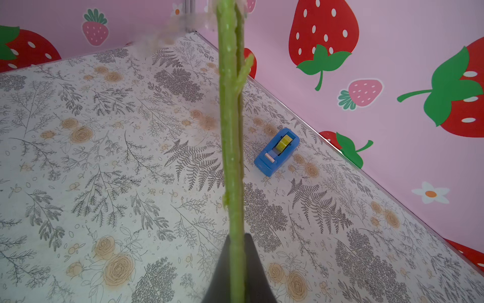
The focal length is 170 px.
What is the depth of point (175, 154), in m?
0.38
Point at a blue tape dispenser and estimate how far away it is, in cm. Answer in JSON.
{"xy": [274, 155], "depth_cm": 39.0}
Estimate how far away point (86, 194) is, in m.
0.30
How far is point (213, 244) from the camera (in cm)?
30.3
